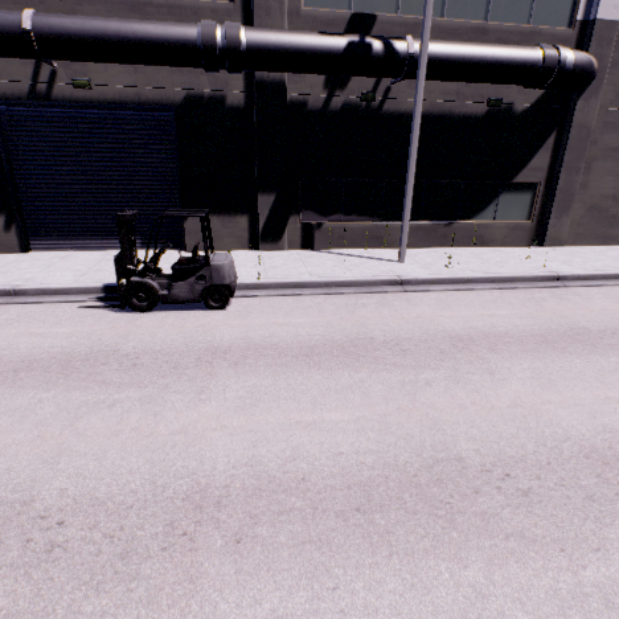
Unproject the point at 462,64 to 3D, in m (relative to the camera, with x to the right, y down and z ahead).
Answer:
(4.49, -7.18, 12.69)

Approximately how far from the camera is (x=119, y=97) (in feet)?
42.1

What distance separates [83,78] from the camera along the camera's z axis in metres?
12.4

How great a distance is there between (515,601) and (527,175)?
51.0 ft

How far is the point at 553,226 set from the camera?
16379 millimetres

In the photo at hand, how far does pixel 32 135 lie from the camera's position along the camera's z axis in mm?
13019

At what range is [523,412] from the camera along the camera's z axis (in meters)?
6.34

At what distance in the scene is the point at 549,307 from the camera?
427 inches

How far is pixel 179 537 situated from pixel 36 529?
57.1 inches

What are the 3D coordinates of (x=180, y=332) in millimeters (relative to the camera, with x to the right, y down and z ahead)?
(-2689, 502, 8817)

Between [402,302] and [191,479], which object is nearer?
[191,479]

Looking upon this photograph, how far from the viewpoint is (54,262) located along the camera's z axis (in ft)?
42.2

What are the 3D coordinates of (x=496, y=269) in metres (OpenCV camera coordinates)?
(5.87, -1.24, 13.32)

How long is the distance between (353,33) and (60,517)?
14.4 meters

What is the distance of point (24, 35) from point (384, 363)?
467 inches

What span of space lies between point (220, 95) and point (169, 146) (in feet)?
7.33

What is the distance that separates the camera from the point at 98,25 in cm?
1100

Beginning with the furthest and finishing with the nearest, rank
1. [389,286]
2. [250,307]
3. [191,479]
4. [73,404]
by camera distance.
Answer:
[389,286] > [250,307] > [73,404] > [191,479]

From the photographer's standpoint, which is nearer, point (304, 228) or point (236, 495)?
point (236, 495)

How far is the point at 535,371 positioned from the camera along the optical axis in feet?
24.9

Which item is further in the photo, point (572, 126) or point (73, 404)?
point (572, 126)

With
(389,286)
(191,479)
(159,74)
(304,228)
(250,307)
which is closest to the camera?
(191,479)

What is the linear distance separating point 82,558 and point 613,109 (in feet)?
64.9
